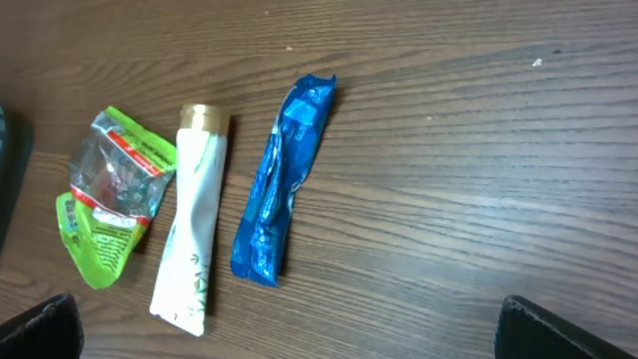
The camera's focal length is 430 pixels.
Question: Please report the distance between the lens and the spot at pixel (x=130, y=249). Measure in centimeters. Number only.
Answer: 42.8

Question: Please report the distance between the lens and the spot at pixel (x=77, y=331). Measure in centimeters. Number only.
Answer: 9.2

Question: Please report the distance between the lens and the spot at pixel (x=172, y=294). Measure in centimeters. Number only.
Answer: 40.0

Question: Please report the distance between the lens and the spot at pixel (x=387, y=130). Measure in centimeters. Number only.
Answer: 37.1

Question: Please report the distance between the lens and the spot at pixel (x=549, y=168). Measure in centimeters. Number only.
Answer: 32.0

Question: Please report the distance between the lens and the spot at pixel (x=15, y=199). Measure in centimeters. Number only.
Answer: 55.9

